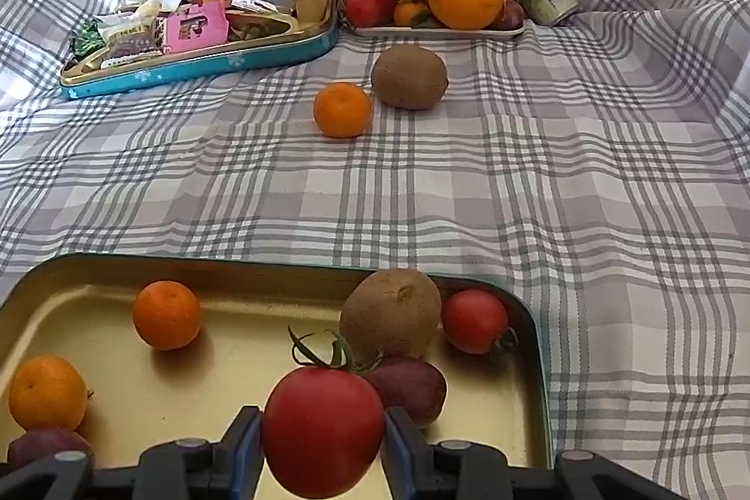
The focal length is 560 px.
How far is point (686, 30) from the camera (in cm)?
33.8
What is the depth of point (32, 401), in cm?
25.1
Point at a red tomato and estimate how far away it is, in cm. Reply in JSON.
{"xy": [321, 422], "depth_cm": 12.8}
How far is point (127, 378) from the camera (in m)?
0.302
